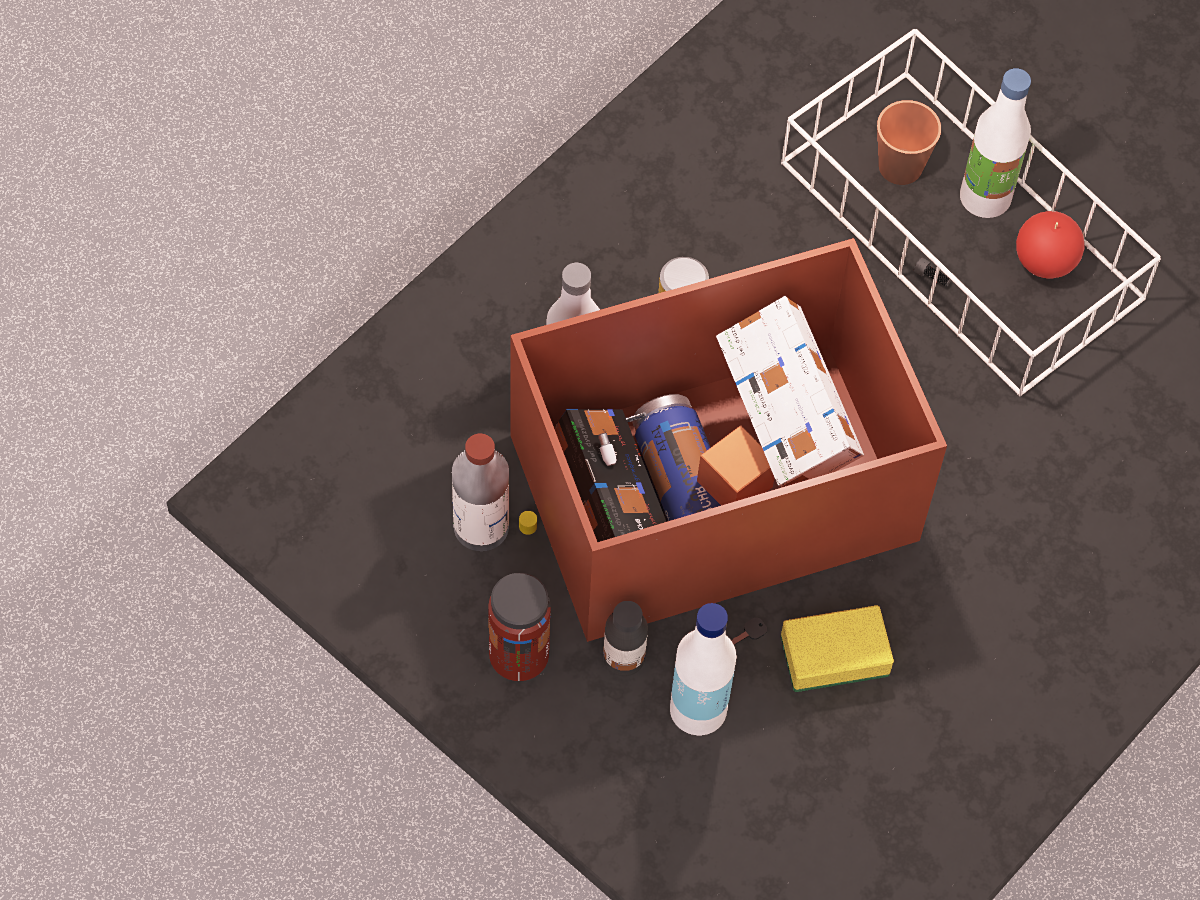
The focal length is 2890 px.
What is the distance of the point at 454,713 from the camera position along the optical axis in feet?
9.892

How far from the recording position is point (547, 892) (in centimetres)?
385.7

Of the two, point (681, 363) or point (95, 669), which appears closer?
point (681, 363)

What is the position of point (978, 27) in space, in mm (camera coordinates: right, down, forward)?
(451, -503, 3445)

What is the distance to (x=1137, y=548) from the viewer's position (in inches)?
123.14

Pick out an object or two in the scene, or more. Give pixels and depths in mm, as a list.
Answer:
- cup [906, 140]: 3344 mm
- bolt [930, 271]: 3268 mm

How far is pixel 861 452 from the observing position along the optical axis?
2.978 metres

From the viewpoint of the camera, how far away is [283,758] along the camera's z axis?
3.935 metres

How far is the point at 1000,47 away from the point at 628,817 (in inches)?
42.16

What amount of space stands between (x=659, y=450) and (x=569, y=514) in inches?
7.63

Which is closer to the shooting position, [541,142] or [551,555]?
[551,555]

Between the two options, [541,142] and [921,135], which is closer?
[921,135]

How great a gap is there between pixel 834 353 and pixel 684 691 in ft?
1.594

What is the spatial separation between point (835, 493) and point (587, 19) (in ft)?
5.774

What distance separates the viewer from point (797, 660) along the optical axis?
301.3cm

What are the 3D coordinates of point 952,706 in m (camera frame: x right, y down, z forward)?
(0.370, 0.269, 3.035)

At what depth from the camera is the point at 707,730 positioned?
3.003 meters

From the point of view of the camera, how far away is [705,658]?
286.6cm
